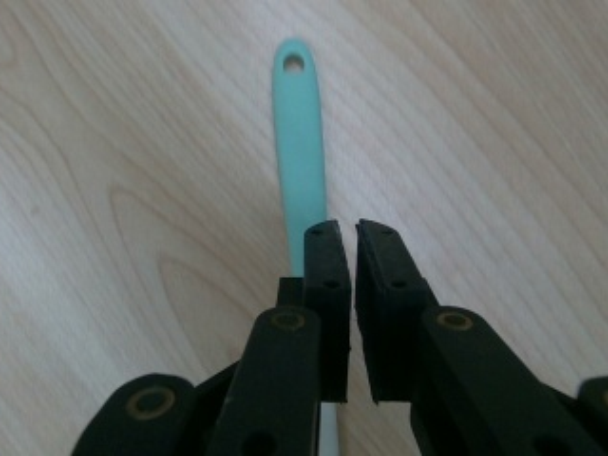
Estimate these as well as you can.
1. Estimate the camera's range to the surface at (x=0, y=92).
13.8 centimetres
2. Check whether the distance from the camera to the surface at (x=358, y=52) exceeds 6 centimetres. Reply YES or NO.
YES
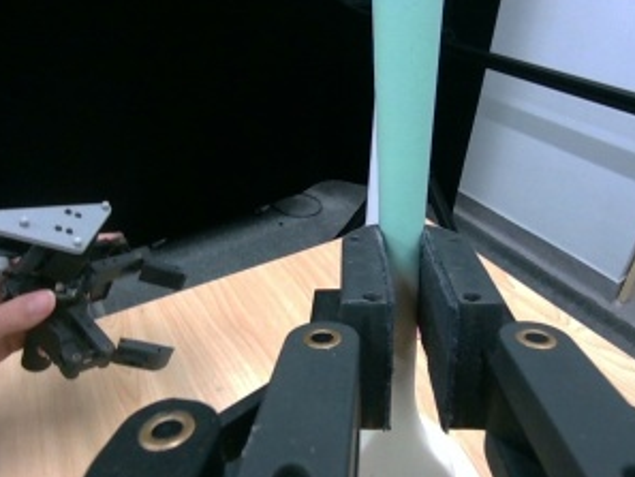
3. Estimate the camera's range to the surface at (x=465, y=206).
187.8 centimetres
4. Check whether the distance from the camera to the surface at (x=482, y=129) exceeds 100 centimetres. Reply YES or NO.
YES
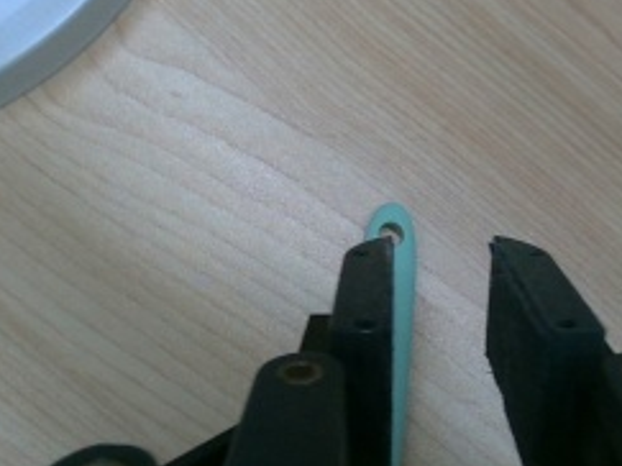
5. Estimate the camera's range to the surface at (x=579, y=408).
7.1 centimetres
6. Check whether the distance from the camera to the surface at (x=277, y=11) exceeds 9.3 centimetres. Reply YES or NO.
YES
